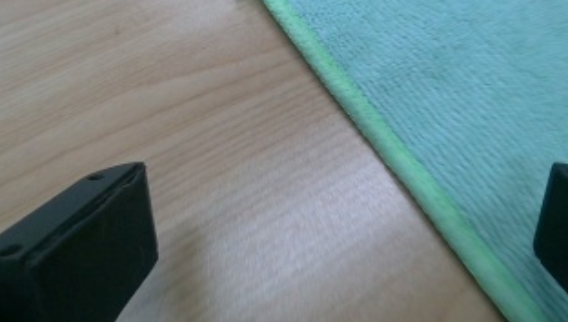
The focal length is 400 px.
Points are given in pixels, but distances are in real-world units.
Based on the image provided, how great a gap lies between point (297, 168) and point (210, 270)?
0.04 m

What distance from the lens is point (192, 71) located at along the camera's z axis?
0.13 metres

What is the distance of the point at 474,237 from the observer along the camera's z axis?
102mm

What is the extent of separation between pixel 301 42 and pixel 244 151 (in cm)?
4.5

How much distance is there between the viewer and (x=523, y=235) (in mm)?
101

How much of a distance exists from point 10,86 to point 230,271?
97 mm

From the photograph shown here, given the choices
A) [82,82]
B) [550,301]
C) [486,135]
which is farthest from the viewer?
[82,82]

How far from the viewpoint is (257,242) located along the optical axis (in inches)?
4.20

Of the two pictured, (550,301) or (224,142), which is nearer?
(550,301)

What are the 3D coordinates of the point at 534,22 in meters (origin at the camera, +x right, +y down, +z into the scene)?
(0.088, -0.049, 0.133)

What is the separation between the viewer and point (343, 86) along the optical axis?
0.13 metres

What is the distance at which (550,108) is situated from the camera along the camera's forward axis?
0.12m

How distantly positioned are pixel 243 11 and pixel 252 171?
63 mm

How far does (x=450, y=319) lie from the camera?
9.3 centimetres

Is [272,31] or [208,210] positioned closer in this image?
[208,210]

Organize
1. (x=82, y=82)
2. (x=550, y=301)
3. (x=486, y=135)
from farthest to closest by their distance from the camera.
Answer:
(x=82, y=82)
(x=486, y=135)
(x=550, y=301)

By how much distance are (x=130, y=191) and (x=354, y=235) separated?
0.06 m

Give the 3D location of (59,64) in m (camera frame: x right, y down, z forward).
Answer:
(-0.074, -0.032, 0.140)

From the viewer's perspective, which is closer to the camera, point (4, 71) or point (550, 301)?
point (550, 301)

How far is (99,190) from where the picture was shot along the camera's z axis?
76 mm

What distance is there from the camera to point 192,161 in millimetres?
120

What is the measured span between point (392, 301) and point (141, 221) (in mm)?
63

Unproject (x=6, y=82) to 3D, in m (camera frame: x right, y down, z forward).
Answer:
(-0.090, -0.025, 0.138)
